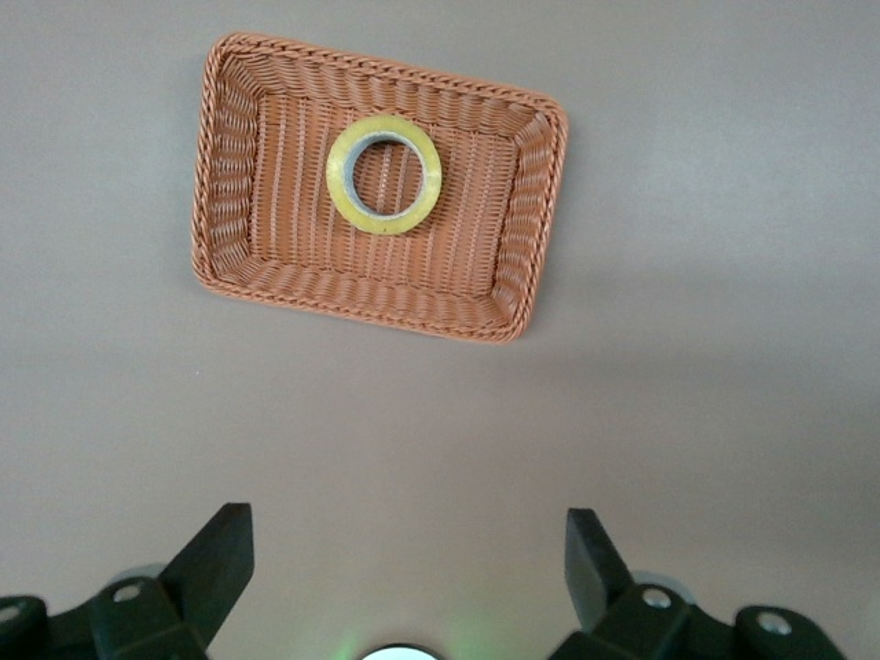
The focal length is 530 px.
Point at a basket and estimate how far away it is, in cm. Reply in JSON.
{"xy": [373, 294], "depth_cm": 56.5}
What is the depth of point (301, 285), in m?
0.556
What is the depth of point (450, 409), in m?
0.628
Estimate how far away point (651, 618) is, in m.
0.099
